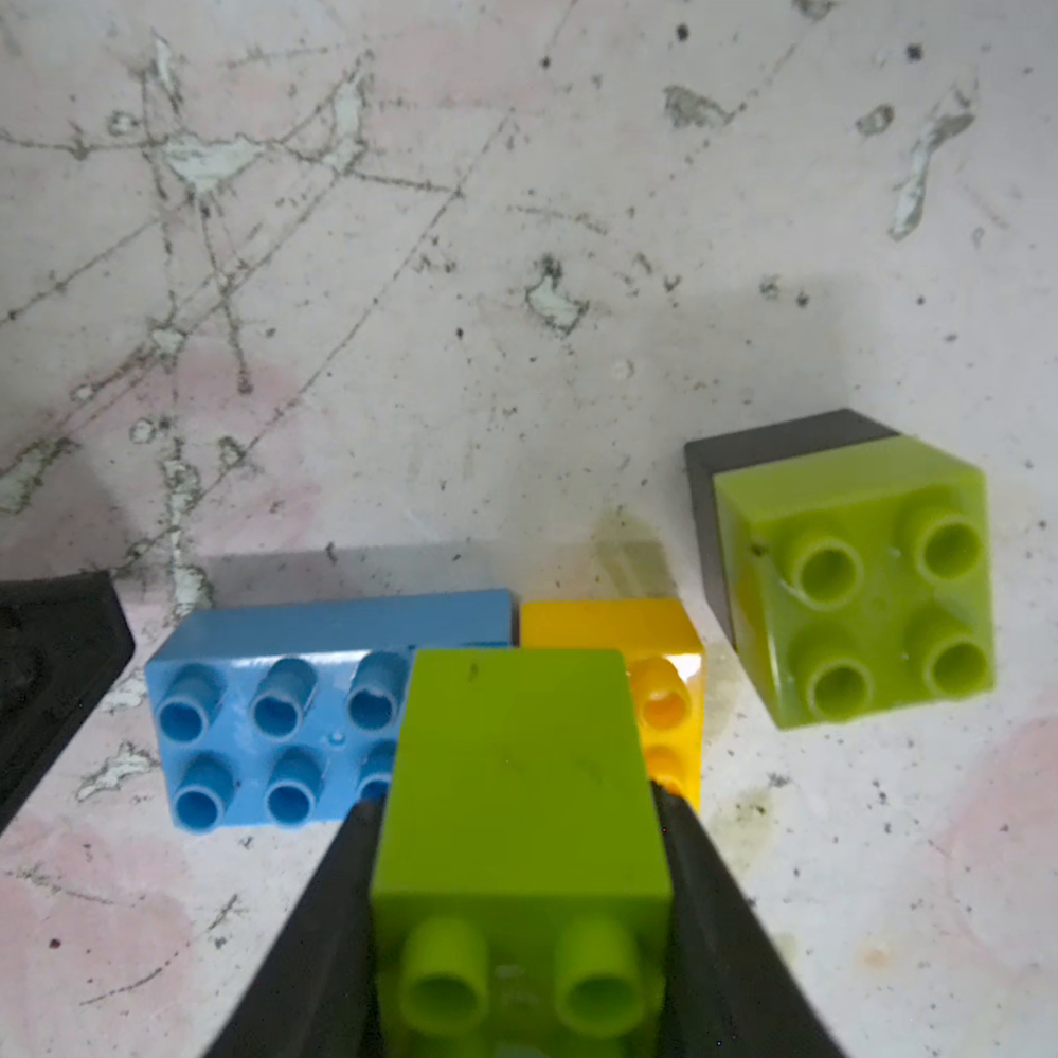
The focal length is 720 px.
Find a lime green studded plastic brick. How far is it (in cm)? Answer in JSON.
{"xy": [522, 893], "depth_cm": 7.7}
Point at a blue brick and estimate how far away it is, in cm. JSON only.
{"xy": [275, 686], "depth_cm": 11.9}
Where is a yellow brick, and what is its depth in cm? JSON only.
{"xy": [649, 628], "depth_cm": 13.1}
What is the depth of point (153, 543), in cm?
13.8
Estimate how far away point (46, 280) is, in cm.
12.8
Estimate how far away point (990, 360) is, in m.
0.13
